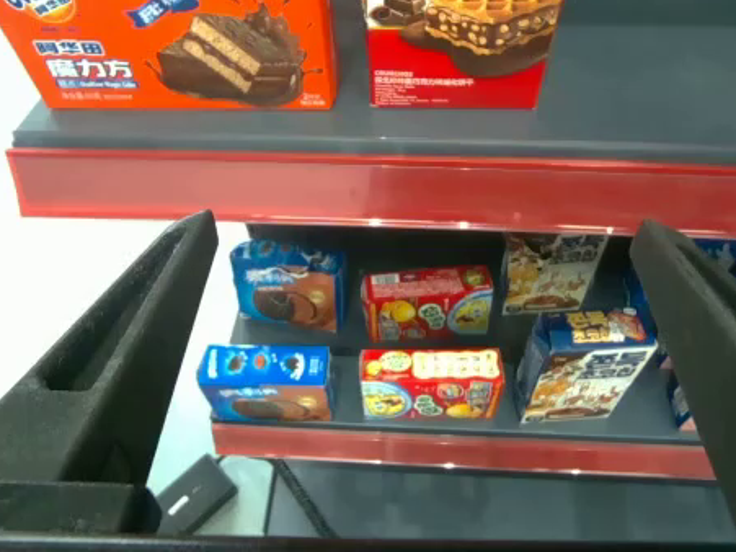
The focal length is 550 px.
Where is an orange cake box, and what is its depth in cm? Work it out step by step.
Pixel: (177, 36)
Opposite edges: (7, 36), (332, 36)
Apparent size = 332 - 7 = 325 px
Actual size ≈ 17.3 cm
Depth = focal length * actual size / apparent size = 550 * 17.3 / 325 = 29.3 cm
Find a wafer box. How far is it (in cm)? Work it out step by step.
Pixel: (464, 20)
Opposite edges: (368, 35), (552, 35)
Apparent size = 552 - 368 = 184 px
Actual size ≈ 9.2 cm
Depth = focal length * actual size / apparent size = 550 * 9.2 / 184 = 27.5 cm
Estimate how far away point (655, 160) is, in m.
0.292
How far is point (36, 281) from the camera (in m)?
1.404
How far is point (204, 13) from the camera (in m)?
0.268
